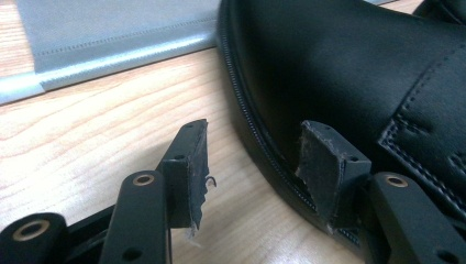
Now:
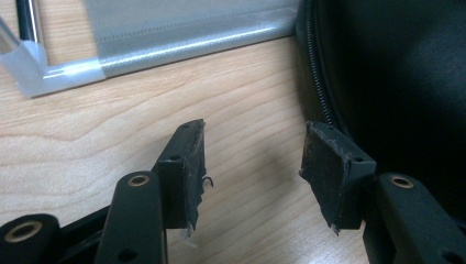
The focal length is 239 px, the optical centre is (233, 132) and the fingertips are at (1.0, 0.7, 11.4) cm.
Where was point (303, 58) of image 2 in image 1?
[226, 69]
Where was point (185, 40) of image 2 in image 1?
[123, 52]
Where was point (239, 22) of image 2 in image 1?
[177, 33]
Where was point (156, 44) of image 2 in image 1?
[95, 57]
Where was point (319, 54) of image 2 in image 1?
[237, 67]
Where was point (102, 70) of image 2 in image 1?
[40, 85]
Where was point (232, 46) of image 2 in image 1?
[170, 56]
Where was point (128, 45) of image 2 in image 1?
[66, 59]
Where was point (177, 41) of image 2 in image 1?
[116, 53]
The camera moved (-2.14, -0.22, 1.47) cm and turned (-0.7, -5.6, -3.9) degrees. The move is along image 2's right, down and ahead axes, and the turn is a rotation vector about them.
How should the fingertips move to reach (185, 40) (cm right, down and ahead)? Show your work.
Match in image 1: (123, 52)
Lens distortion: small
With the camera's turn undone = (123, 52) rotated by (0.7, 5.6, 3.9) degrees = (155, 46)
Shift in x = 155 - 185 = -30 px
Pixels from centre = 155 - 233 = -78 px
Depth = (focal length · move right - pixels from centre · move ahead) / shift = (239 · (-2.14) - (-78) · 1.47) / (-30) = (-511.46 - (-114.66)) / (-30) = -396.8 / (-30) = 13.2 cm
Right of the camera = (x - centre x) · depth / focal length = (185 - 233) · 13.2 / 239 = -2.7 cm
Down from the camera = (y - centre y) · depth / focal length = (40 - 132) · 13.2 / 239 = -5.1 cm
From the fingertips = (right, down, depth) - fingertips = (-2.7, -5.1, 13.2) - (1.0, 0.7, 11.4) = (-3.7, -5.8, 1.8) cm
Between the fingers? no
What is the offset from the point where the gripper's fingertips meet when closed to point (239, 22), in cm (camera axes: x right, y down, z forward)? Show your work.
Match in image 1: (177, 33)
Lens distortion: small
With the camera's turn undone = (177, 33) rotated by (0.7, 5.6, 3.9) degrees = (208, 28)
Shift in x = 208 - 239 = -31 px
Pixels from centre = 208 - 233 = -25 px
Depth = (focal length · move right - pixels from centre · move ahead) / shift = (239 · (-2.14) - (-25) · 1.47) / (-31) = (-511.46 - (-36.75)) / (-31) = -474.71 / (-31) = 15.3 cm
Right of the camera = (x - centre x) · depth / focal length = (239 - 233) · 15.3 / 239 = 0.4 cm
Down from the camera = (y - centre y) · depth / focal length = (22 - 132) · 15.3 / 239 = -7.0 cm
From the fingertips = (right, down, depth) - fingertips = (0.4, -7.0, 15.3) - (1.0, 0.7, 11.4) = (-0.6, -7.7, 3.9) cm
Between the fingers? no
